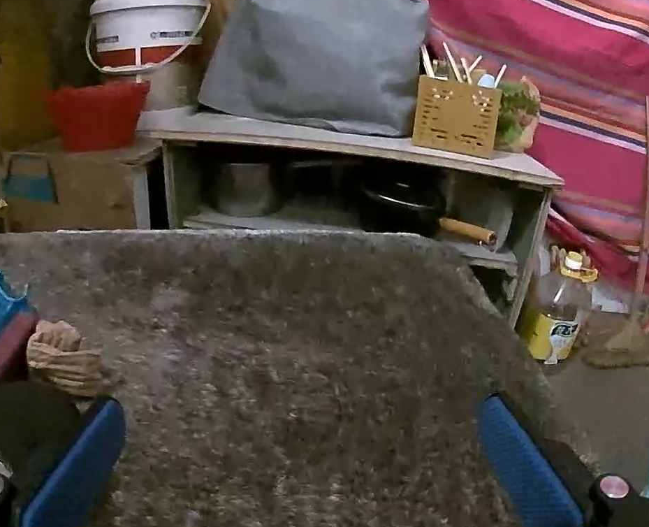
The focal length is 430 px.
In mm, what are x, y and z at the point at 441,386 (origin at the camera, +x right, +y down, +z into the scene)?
(79, 82, 274)

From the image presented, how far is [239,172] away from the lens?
0.858 meters

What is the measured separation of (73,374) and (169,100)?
33.56 inches

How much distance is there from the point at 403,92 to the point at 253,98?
0.330 m

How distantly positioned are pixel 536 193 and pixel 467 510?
26.55 inches

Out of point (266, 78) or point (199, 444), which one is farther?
point (266, 78)

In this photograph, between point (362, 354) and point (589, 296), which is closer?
point (362, 354)

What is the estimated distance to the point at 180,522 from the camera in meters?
0.173

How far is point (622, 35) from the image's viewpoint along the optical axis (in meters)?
0.860

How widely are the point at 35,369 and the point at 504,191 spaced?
2.625 feet

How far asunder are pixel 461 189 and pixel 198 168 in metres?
0.561

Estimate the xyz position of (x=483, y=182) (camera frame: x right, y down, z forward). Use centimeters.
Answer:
(32.3, -16.3, 81.9)

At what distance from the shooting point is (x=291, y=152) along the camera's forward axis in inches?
35.33

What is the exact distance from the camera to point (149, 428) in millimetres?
223

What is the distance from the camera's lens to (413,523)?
0.183 m

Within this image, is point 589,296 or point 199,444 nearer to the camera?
point 199,444

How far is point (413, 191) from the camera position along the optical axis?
2.706 ft

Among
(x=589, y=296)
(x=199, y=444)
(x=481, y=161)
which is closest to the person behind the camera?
(x=199, y=444)

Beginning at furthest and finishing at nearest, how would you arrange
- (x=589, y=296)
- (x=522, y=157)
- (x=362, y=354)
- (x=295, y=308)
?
(x=589, y=296) > (x=522, y=157) > (x=295, y=308) > (x=362, y=354)

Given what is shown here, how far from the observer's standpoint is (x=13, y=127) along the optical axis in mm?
697

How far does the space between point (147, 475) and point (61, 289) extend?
0.220 m

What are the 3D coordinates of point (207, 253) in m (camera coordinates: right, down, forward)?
(-0.115, -0.010, 0.413)

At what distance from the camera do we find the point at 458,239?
0.838 meters
